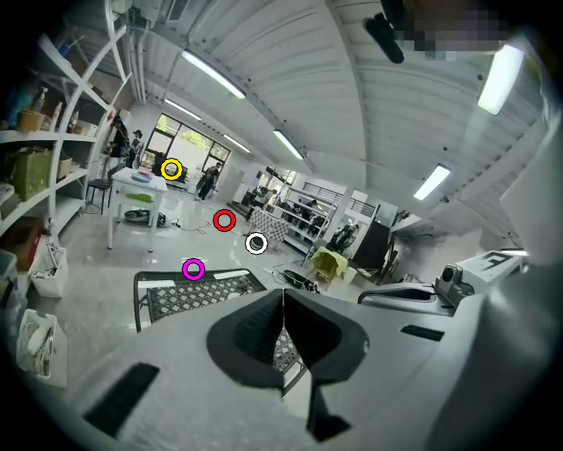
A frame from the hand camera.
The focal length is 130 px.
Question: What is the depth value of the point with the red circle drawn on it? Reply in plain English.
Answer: 3.7m.

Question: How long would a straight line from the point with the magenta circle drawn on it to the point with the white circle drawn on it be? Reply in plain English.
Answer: ~1.6m

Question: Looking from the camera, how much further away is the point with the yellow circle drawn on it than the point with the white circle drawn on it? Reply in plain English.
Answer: That's about 1.0m.

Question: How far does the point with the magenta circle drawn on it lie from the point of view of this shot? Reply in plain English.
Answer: I'd say 1.4m.

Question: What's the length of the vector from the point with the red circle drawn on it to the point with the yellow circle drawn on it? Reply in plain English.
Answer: The distance is about 3.2m.

